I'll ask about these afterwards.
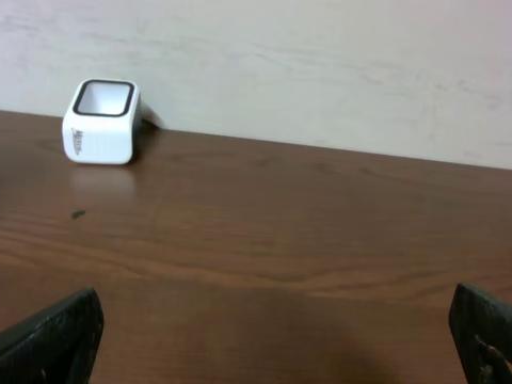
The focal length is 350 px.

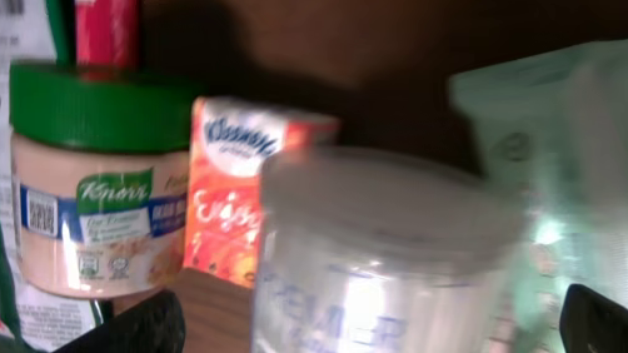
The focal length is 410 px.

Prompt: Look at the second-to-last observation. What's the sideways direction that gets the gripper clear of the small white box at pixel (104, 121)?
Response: right

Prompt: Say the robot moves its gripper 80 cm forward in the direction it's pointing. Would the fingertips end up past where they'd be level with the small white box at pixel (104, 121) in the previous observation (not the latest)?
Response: yes

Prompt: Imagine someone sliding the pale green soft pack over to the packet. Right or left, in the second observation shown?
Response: left

